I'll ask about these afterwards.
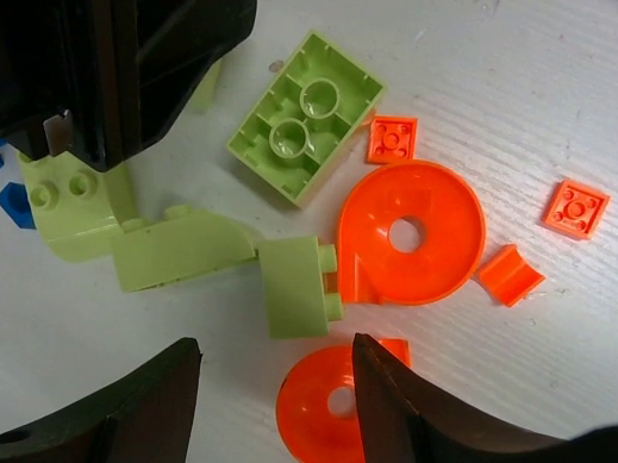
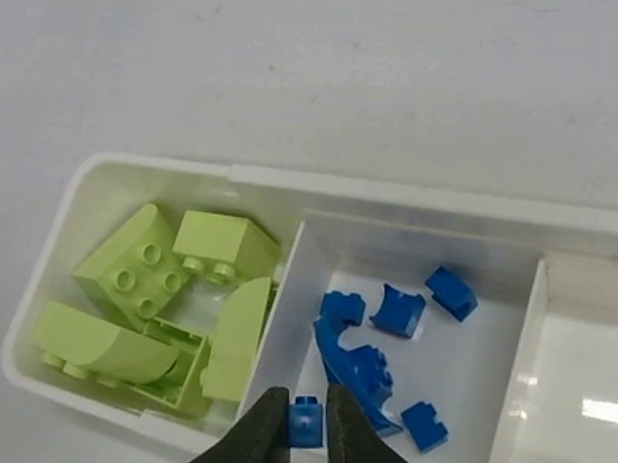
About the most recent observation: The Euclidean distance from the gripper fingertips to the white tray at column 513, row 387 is 3.2 inches.
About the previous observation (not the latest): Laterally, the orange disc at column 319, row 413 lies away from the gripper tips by 0.6 inches to the right.
